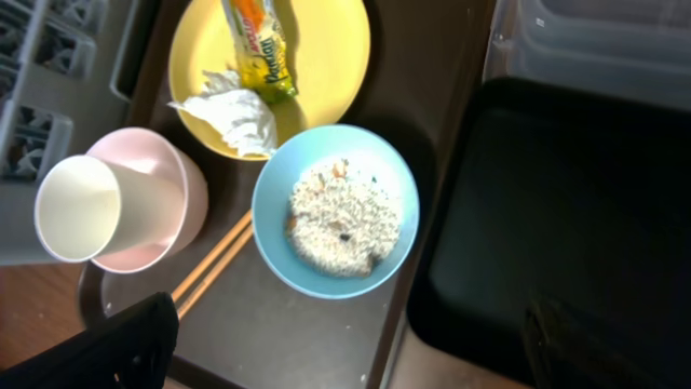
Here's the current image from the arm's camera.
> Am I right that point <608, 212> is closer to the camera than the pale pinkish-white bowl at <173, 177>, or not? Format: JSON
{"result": true}
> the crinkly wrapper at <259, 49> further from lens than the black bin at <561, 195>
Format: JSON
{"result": true}
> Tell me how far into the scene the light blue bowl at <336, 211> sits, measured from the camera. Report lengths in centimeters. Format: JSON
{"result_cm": 27.8}
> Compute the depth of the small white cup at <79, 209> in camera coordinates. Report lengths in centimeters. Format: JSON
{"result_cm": 27.5}
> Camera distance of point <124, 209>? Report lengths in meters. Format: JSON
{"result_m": 0.241}
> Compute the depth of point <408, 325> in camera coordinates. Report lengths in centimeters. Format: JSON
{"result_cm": 26.1}
